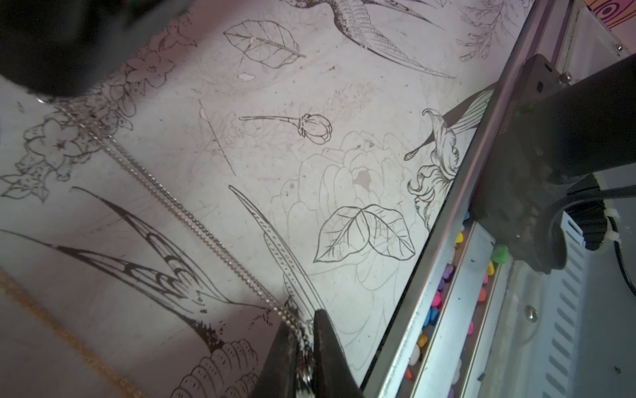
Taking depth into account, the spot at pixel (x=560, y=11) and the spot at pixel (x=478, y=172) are 291 mm apart.
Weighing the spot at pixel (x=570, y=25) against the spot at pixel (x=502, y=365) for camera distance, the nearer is the spot at pixel (x=502, y=365).
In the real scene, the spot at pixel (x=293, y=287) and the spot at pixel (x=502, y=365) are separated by 139 mm, point to point.
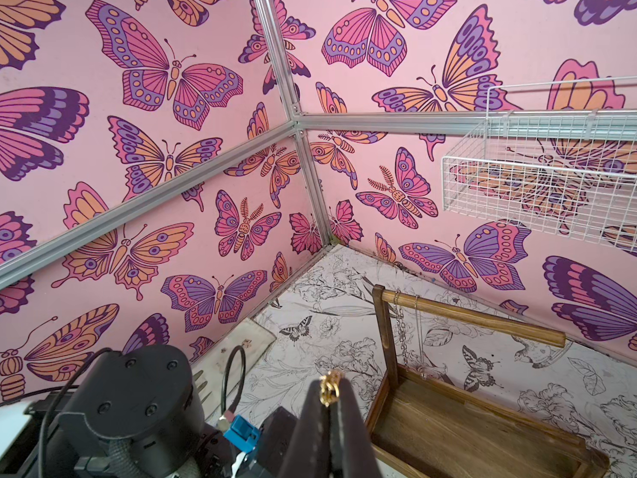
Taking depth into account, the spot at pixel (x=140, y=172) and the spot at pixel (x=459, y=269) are 757 mm apart.
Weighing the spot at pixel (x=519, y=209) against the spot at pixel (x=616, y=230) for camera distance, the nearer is the spot at pixel (x=616, y=230).
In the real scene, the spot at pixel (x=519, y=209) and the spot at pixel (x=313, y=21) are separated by 575 mm, point to point.
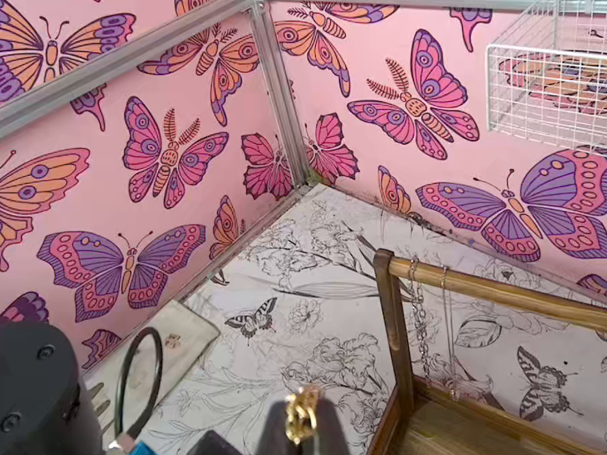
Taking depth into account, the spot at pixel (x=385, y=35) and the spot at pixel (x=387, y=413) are 490 mm apart.
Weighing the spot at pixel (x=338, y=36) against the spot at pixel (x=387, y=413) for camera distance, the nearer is the spot at pixel (x=387, y=413).
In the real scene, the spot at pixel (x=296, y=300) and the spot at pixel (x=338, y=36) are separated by 418 mm, point to point.
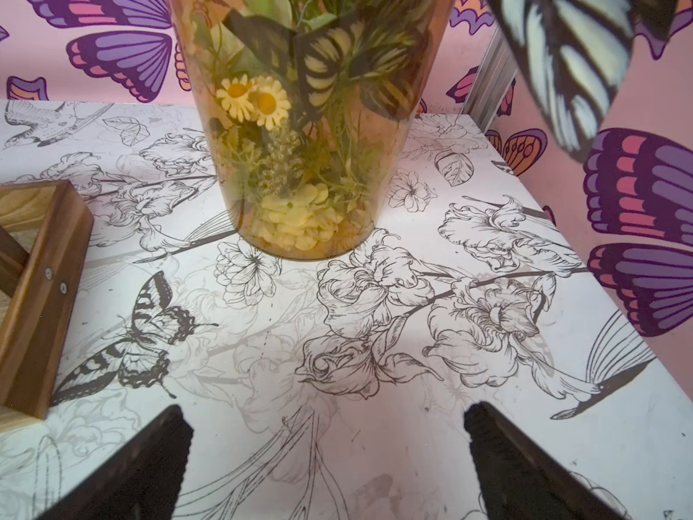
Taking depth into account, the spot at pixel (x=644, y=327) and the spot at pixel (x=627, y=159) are 141 mm apart.
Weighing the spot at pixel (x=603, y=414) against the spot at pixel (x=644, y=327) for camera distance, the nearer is the spot at pixel (x=603, y=414).
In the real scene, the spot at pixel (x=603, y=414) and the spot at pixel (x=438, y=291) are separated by 120 mm, point to point.
